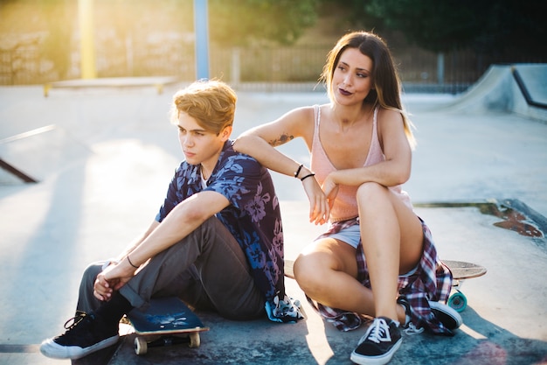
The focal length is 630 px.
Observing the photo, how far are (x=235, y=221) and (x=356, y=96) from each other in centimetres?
79

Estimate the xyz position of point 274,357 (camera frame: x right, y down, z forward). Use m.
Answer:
(0.01, 0.68, 2.48)

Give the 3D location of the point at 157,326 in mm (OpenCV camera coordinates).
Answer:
(-446, 556, 2441)

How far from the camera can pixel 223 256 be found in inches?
99.3

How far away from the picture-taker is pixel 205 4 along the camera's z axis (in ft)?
32.8

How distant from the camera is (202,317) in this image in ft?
9.46

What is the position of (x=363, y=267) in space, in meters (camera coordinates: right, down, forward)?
(0.40, 0.38, 2.81)

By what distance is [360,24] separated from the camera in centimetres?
2823

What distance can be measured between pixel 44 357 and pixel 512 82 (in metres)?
11.8

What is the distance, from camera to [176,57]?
25922mm

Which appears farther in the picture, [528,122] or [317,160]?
[528,122]

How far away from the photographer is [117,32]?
84.7 ft

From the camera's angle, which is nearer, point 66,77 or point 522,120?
point 522,120

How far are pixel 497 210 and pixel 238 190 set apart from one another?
9.54 ft

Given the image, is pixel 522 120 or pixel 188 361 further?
pixel 522 120

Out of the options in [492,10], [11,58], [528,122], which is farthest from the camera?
[11,58]

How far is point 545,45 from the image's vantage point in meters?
20.4

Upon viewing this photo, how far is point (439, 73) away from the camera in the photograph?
2266 cm

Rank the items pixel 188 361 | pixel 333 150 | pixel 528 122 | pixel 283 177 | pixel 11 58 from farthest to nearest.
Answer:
pixel 11 58 → pixel 528 122 → pixel 283 177 → pixel 333 150 → pixel 188 361

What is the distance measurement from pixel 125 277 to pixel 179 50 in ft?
79.5

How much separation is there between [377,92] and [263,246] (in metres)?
0.86

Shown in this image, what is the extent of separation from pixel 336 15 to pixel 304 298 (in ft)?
97.3

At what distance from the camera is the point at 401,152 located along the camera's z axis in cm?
280
